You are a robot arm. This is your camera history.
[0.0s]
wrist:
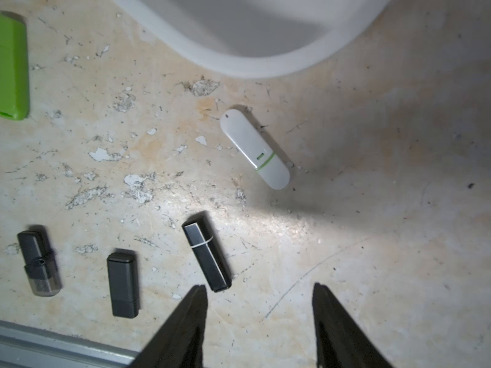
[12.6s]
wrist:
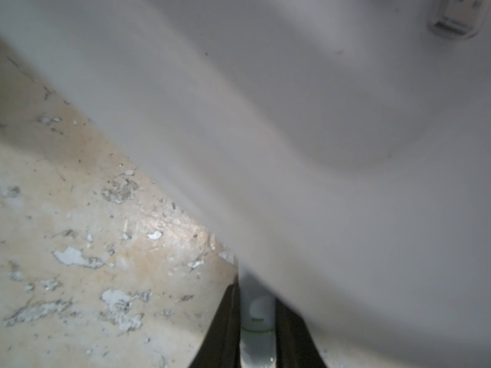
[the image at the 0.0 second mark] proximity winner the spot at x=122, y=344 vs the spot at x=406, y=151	the spot at x=406, y=151
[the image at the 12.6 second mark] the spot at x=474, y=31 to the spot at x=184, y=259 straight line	13.1 centimeters
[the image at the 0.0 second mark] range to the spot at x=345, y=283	15.7 centimeters
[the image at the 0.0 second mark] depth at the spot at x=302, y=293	16.3 centimeters
